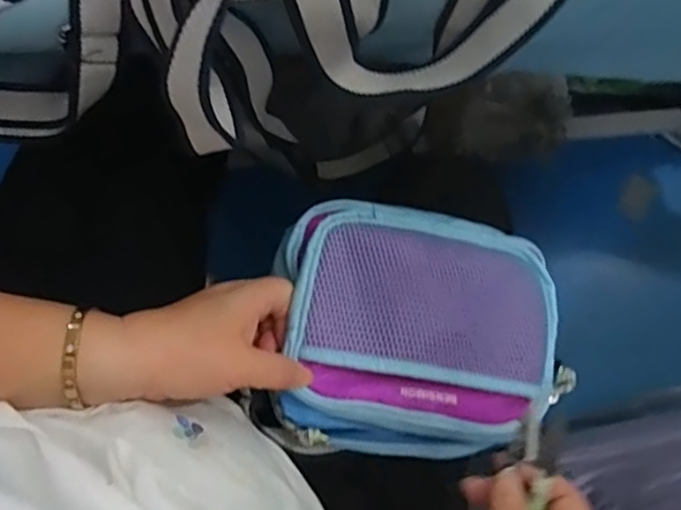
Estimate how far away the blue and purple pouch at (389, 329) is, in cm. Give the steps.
Endpoints: (253, 392), (568, 392)
Physical span: about 22.6 cm
Span in the image = 568 - 253 = 315 px
Focal length: about 610 px
Distance from the camera = focal length * physical span / span in the image = 610 * 22.6 / 315 = 43.8 cm
